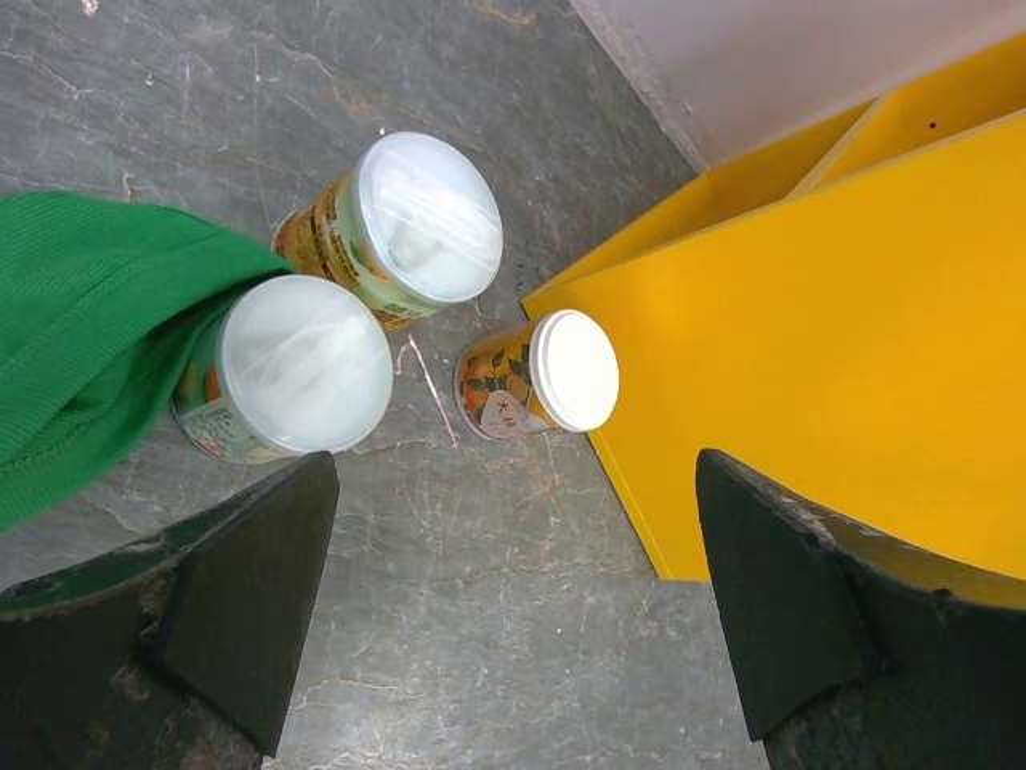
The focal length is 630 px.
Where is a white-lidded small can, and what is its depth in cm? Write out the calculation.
Pixel: (404, 231)
Edges: (346, 175), (453, 302)
Apparent size = √((453 - 346)² + (302 - 175)²) = 166 px
Real size ≈ 6.5 cm
Depth = focal length · real size / apparent size = 630 · 6.5 / 166 = 24.7 cm
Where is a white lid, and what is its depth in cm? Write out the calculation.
Pixel: (305, 360)
Edges: (240, 300), (370, 430)
Apparent size = √((370 - 240)² + (430 - 300)²) = 184 px
Real size ≈ 6.7 cm
Depth = focal length · real size / apparent size = 630 · 6.7 / 184 = 22.9 cm
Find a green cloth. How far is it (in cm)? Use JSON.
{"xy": [113, 287], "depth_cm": 20.9}
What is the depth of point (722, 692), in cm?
51.4
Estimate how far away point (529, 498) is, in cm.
39.5
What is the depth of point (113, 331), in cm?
20.4
